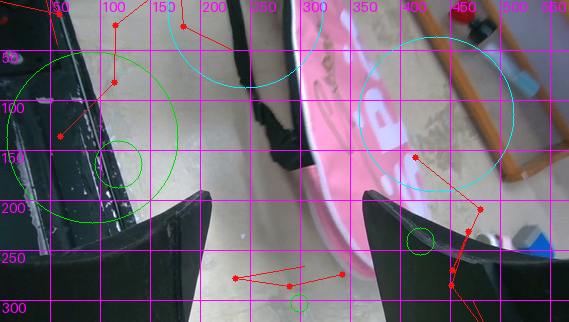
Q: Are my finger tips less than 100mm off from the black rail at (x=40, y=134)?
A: no
